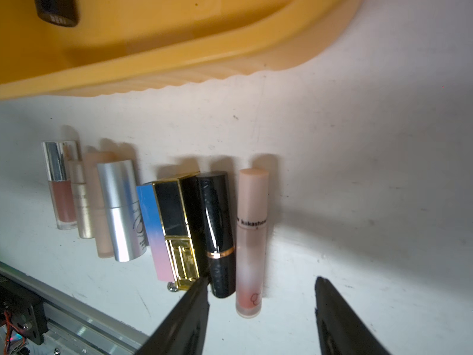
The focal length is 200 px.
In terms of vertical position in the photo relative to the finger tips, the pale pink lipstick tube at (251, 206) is further up.
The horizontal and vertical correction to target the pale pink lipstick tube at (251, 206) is 0 cm left and 2 cm up.
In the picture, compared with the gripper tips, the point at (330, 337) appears lower.
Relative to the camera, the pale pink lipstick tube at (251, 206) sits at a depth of 12 cm.
